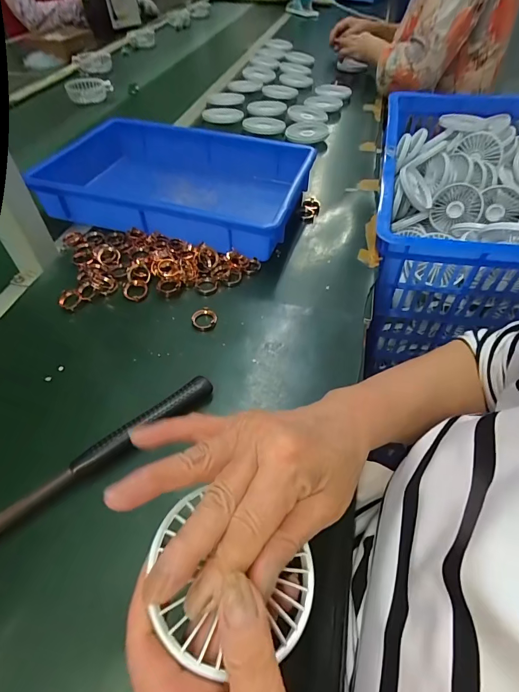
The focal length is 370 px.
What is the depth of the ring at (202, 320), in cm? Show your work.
Endpoints: (190, 320), (217, 320)
Physical span: about 3.0 cm
Apparent span = 217 - 190 = 27 px
Depth = focal length * physical span / apparent span = 370 * 3.0 / 27 = 41.1 cm
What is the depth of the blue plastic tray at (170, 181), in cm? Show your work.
Endpoints: (29, 170), (288, 223)
Physical span: about 39.6 cm
Apparent span = sqrt((288 - 29)^2 + (223 - 170)^2) = 264 px
Depth = focal length * physical span / apparent span = 370 * 39.6 / 264 = 55.5 cm
